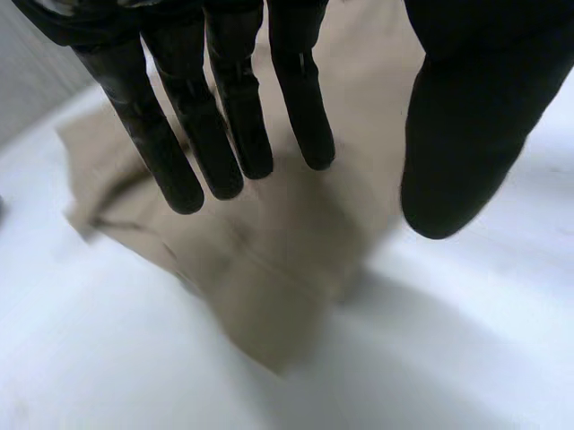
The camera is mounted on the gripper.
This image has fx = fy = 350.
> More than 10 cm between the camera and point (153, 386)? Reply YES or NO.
YES
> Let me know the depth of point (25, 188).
approx. 44.6 cm
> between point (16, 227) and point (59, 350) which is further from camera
point (16, 227)
